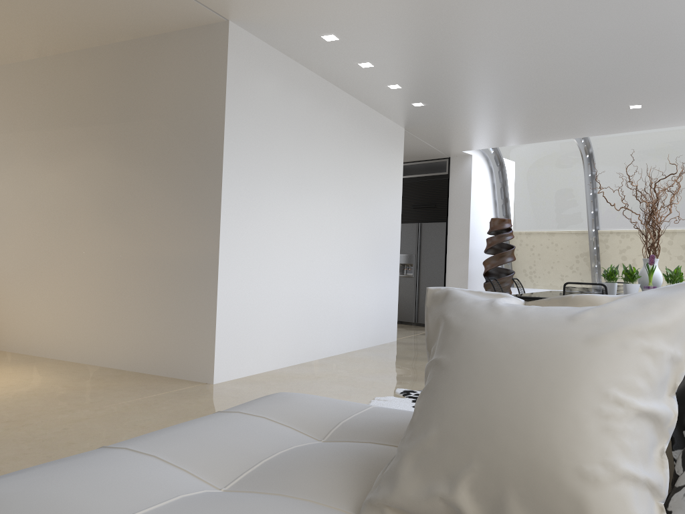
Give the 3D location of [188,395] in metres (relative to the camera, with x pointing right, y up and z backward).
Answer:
(-1.11, -0.99, -4.27)

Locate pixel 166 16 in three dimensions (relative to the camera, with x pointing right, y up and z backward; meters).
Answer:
(-1.40, 1.91, -4.72)

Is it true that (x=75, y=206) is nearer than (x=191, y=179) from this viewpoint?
No

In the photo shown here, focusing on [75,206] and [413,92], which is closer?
[75,206]

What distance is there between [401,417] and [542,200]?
891 centimetres

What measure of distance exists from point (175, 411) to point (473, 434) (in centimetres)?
314

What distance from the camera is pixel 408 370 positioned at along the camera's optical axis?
5.70m

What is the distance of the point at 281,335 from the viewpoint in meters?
5.53

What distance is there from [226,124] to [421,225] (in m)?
6.08

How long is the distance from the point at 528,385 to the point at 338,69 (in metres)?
5.25

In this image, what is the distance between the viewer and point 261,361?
527 centimetres

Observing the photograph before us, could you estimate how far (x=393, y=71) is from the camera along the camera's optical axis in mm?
5807

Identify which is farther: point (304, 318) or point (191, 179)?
point (304, 318)

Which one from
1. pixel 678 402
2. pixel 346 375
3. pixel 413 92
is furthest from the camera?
pixel 413 92

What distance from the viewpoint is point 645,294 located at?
3.51 ft

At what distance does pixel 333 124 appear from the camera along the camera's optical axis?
6.33m

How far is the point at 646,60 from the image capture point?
17.3 feet

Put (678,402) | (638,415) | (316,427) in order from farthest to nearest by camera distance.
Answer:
(316,427) > (678,402) > (638,415)

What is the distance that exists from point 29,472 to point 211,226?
3559 millimetres

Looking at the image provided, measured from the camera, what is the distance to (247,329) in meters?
5.07

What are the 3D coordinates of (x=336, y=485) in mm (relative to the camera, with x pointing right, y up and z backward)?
(-12, -497, -1291)

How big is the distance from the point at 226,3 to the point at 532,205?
7169 mm

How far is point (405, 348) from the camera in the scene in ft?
24.0
